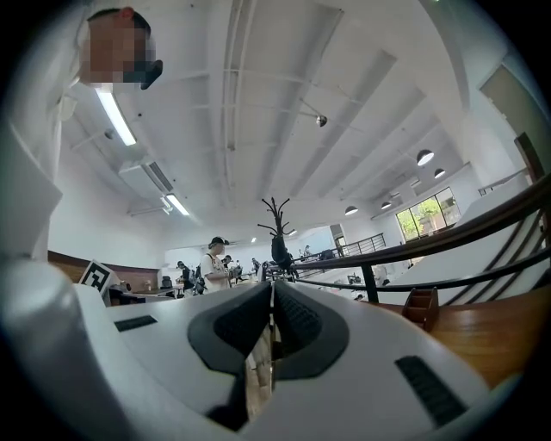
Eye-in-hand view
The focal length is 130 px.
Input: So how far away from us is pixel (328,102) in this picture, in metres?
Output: 2.14
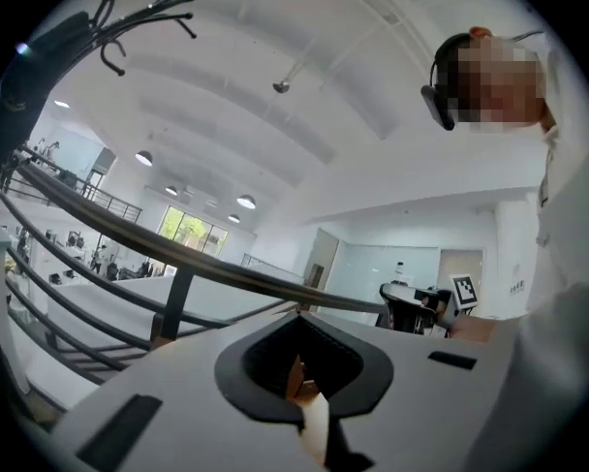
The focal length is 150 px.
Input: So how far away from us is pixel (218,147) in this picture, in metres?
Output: 3.65
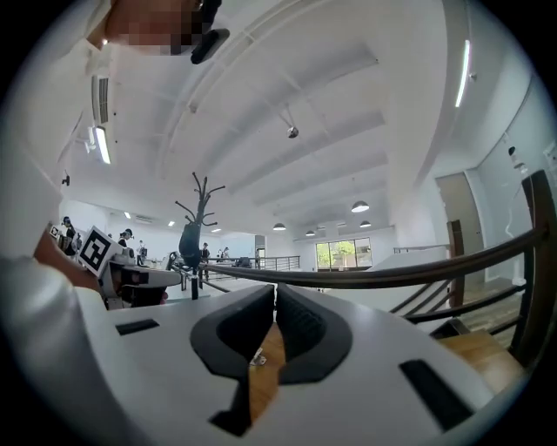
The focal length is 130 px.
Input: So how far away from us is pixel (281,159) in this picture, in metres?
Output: 3.61
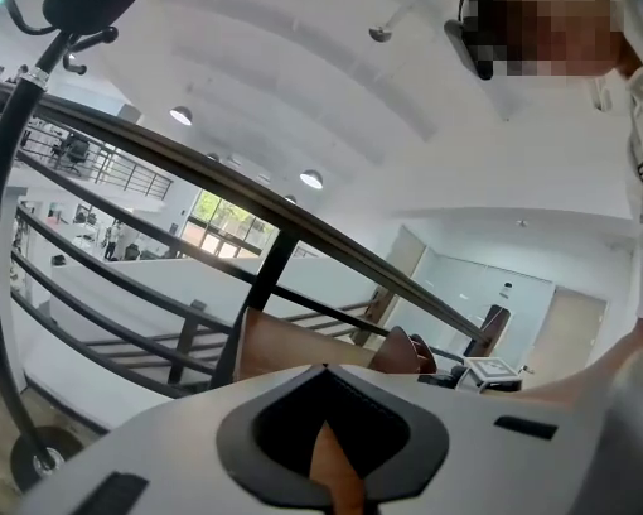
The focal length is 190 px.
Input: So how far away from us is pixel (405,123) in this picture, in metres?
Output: 2.84
